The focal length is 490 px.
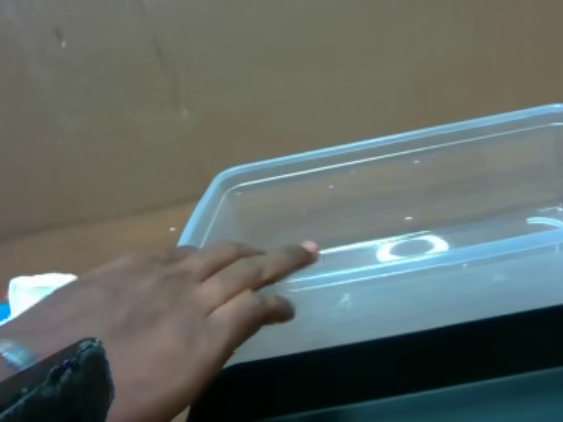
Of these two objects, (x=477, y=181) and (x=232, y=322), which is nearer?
(x=232, y=322)

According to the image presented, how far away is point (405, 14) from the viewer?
0.53 m

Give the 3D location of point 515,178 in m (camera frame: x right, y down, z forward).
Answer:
(0.214, -0.030, 0.428)

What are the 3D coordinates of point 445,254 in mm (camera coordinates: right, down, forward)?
(92, 24, 269)

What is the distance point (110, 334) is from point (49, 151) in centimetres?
49.7

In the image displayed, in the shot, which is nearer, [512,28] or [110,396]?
[110,396]

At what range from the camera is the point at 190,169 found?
2.114ft

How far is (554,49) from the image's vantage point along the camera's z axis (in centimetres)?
53.8

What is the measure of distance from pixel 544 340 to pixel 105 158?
1.795 ft

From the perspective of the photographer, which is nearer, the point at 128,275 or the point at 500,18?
the point at 128,275

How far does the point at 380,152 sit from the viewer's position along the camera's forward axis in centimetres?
42.6

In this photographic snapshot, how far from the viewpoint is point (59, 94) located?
0.61 meters

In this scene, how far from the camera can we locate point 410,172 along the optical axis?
43.4cm

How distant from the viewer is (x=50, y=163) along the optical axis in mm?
651

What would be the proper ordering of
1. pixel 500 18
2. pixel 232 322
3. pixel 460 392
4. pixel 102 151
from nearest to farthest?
1. pixel 232 322
2. pixel 460 392
3. pixel 500 18
4. pixel 102 151

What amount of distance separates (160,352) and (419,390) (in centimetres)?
15.1

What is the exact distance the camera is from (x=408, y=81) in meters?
0.57

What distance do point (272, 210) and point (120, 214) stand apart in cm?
30.4

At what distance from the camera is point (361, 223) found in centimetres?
46.1

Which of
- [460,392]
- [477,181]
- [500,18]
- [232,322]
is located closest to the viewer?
[232,322]

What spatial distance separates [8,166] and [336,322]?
53.1 centimetres

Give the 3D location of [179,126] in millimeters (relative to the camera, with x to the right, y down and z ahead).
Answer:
(-122, -104, 617)

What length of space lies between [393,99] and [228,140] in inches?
8.28
